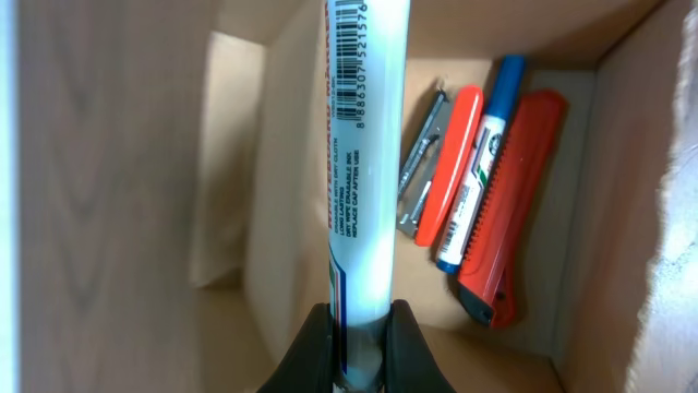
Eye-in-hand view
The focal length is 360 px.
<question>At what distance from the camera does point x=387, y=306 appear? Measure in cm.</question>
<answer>8.0</answer>
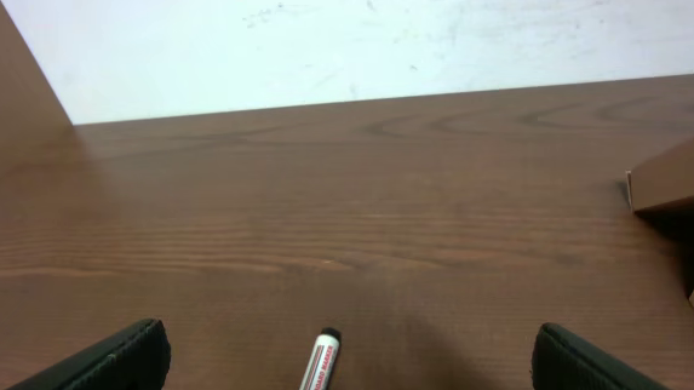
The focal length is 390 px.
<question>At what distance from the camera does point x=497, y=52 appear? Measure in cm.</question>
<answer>54.5</answer>
